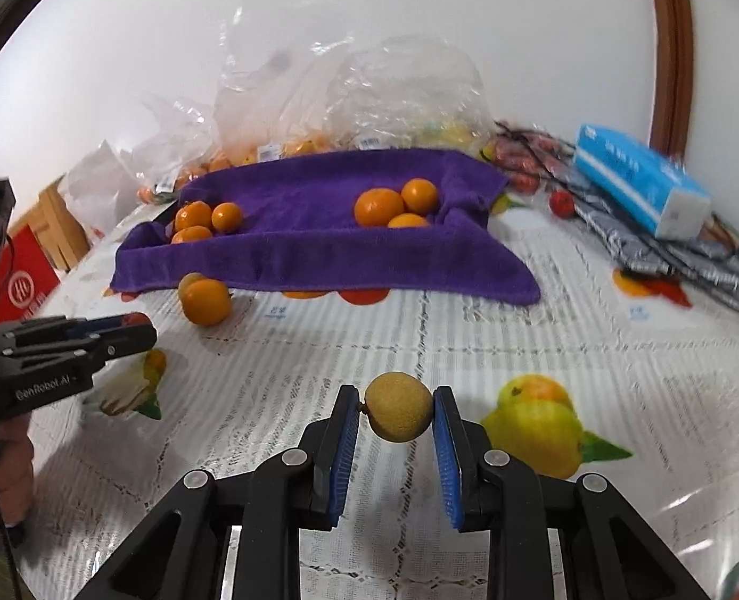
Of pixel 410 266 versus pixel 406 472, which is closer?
pixel 406 472

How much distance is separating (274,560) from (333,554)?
7.2 centimetres

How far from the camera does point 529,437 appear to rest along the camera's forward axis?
0.408ft

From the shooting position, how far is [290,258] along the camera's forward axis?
0.723 feet

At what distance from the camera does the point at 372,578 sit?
8.8 centimetres

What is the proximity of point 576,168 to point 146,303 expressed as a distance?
1.544 ft

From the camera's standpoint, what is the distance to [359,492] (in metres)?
0.117

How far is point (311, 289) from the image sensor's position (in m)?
0.225

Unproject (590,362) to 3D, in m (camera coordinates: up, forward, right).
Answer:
(-0.034, 0.148, 0.120)

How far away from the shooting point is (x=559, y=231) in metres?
0.244

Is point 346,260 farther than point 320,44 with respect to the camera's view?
No

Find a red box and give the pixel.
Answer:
[22, 281]

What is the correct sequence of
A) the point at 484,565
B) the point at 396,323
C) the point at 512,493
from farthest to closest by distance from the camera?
the point at 396,323 > the point at 484,565 > the point at 512,493

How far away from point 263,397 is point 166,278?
168 mm

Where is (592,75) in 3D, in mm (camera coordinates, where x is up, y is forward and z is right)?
(376, 346, 350)

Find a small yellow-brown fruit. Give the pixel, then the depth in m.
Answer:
(399, 412), 0.103 m

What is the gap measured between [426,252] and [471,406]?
0.097 metres

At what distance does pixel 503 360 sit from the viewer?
16.1cm

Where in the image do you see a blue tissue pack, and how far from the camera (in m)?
[640, 185], 0.214 m

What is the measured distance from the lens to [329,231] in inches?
8.33
